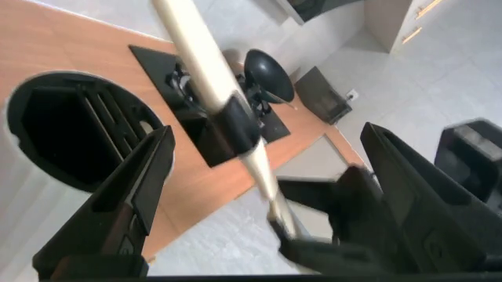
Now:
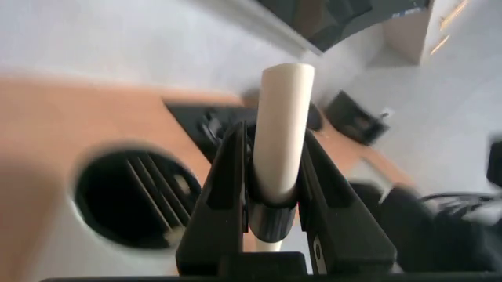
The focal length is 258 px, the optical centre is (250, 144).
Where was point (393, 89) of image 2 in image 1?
[362, 73]
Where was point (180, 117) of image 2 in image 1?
[147, 65]
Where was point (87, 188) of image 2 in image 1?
[26, 112]
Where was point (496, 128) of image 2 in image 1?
[443, 123]
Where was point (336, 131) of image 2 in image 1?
[304, 106]
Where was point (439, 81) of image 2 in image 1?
[405, 71]
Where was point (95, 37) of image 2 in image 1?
out of view
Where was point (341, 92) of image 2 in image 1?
[314, 68]
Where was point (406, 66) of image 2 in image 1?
[379, 53]
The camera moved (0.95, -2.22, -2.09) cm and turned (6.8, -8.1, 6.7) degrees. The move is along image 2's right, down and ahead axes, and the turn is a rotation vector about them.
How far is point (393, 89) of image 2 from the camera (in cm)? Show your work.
In image 1: (362, 73)
Lens distortion: small
Without the rotation = (362, 73) rotated by (-6.8, 8.1, -6.7) degrees = (396, 86)
Shift in x = 396 − 393 = 3 px, too small to triangulate
Depth ≈ 179.9 cm
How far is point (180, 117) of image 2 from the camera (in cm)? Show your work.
In image 1: (147, 65)
Lens distortion: small
Without the rotation = (147, 65) rotated by (-6.8, 8.1, -6.7) degrees = (183, 110)
Shift in y = 110 − 117 = -7 px, too small to triangulate
Depth ≈ 69.6 cm
